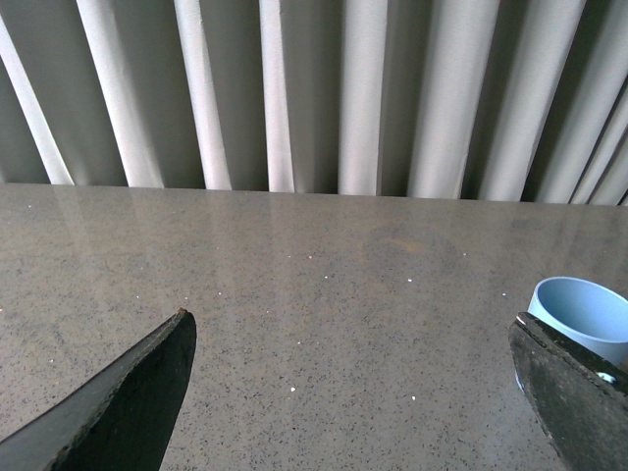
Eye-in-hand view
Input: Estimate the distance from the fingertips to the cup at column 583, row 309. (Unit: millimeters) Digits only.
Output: 335
